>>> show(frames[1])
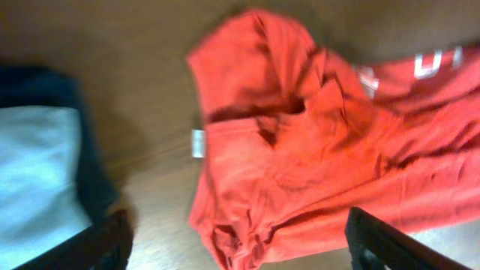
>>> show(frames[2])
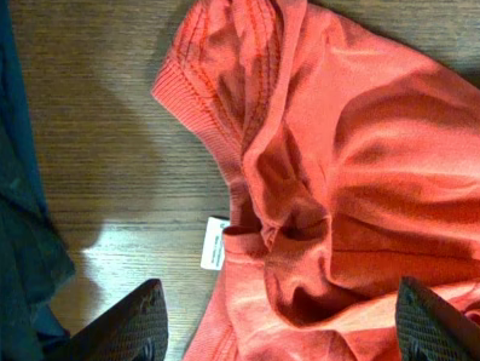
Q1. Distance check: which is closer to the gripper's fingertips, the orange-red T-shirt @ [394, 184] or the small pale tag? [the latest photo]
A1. the orange-red T-shirt

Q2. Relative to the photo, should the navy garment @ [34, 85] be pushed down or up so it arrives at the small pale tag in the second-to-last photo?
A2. down

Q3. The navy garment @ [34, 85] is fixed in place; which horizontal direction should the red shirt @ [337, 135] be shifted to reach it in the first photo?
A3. left

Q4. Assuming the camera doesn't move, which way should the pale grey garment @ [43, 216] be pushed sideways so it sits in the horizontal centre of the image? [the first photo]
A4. right

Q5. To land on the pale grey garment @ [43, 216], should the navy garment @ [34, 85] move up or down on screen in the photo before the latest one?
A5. down

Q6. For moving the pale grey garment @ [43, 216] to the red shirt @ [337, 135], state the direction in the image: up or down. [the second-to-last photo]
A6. up

